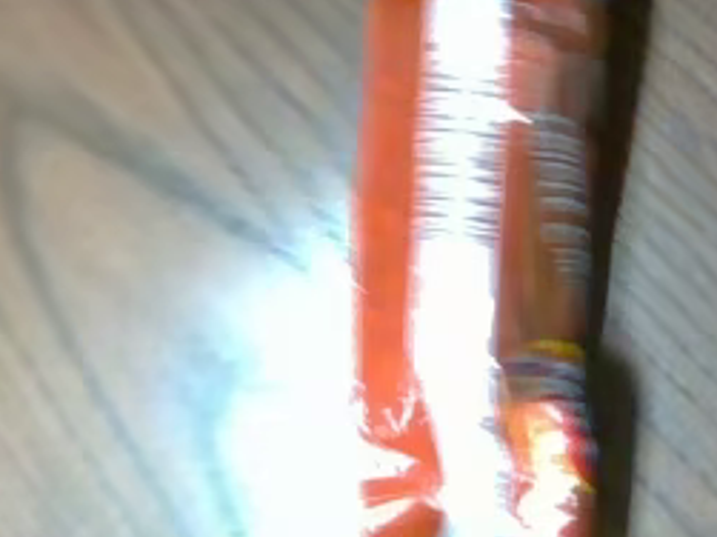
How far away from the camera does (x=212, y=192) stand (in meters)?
0.22

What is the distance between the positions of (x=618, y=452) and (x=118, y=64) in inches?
5.87

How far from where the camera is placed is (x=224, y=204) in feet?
0.73

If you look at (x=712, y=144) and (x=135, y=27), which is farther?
(x=135, y=27)

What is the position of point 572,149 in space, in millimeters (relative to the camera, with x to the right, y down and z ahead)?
(37, -21, 170)

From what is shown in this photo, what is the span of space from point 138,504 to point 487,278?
126 mm

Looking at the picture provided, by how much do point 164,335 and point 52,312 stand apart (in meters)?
0.04

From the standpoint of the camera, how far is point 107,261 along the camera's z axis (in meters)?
0.24

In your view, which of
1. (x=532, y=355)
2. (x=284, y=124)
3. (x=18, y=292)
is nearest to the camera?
(x=532, y=355)

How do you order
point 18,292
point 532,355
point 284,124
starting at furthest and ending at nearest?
point 18,292 > point 284,124 > point 532,355

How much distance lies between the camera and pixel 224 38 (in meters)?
0.22

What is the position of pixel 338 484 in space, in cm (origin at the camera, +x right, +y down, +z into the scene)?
(-0.5, 5.0, 21.4)

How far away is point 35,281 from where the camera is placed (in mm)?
252

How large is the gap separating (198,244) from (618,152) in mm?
100

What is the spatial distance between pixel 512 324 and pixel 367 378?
1.28 inches

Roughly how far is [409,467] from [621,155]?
0.234 ft

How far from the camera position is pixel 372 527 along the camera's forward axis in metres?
0.19

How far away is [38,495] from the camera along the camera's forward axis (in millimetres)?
260

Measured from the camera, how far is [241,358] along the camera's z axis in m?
0.22

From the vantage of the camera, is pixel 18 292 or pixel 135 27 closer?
pixel 135 27

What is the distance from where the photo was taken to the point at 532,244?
0.554 feet

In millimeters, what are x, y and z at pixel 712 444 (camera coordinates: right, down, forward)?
(65, 33, 178)

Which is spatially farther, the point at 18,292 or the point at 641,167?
the point at 18,292
